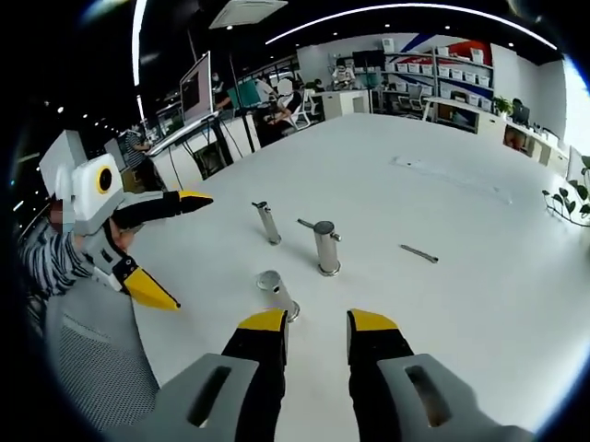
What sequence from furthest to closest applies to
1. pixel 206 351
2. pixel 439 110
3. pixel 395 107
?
pixel 395 107
pixel 439 110
pixel 206 351

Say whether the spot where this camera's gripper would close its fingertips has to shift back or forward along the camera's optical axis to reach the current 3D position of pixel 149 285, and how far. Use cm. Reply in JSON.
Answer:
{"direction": "back", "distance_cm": 2.4}

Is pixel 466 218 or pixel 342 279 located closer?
pixel 342 279

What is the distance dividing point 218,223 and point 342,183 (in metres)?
0.242

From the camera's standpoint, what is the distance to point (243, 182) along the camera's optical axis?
0.445 meters

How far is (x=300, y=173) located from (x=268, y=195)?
0.097m

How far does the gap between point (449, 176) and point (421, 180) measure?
85mm

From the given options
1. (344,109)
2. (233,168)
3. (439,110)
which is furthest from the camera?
(439,110)

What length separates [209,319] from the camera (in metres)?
0.188

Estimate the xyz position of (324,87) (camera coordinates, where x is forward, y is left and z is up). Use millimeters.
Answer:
(4227, -474, 3671)

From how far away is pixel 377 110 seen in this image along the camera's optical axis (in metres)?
4.220

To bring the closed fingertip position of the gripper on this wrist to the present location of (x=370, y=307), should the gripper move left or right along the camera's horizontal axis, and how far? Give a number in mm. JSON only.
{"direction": "right", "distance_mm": 59}

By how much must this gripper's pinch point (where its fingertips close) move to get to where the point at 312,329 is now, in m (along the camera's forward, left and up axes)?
(0.045, -0.001, -0.039)

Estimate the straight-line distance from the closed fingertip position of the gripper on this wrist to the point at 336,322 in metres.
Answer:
0.062

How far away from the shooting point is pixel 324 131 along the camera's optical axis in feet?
2.259

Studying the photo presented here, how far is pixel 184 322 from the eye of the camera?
185 mm

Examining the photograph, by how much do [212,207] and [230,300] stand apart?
0.243 meters

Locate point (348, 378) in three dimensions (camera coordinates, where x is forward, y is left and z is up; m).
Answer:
(0.127, -0.035, -0.132)

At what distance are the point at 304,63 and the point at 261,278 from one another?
20.774 ft

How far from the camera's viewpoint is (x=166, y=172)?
159.7 centimetres

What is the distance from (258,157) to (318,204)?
34.3cm

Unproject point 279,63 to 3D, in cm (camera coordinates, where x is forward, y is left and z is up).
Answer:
(419.6, 79.4, 473.7)

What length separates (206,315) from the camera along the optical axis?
193 millimetres

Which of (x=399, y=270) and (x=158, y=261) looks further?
(x=158, y=261)

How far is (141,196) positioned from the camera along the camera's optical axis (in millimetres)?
177

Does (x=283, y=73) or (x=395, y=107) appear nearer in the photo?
(x=395, y=107)

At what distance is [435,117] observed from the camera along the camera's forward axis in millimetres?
3379
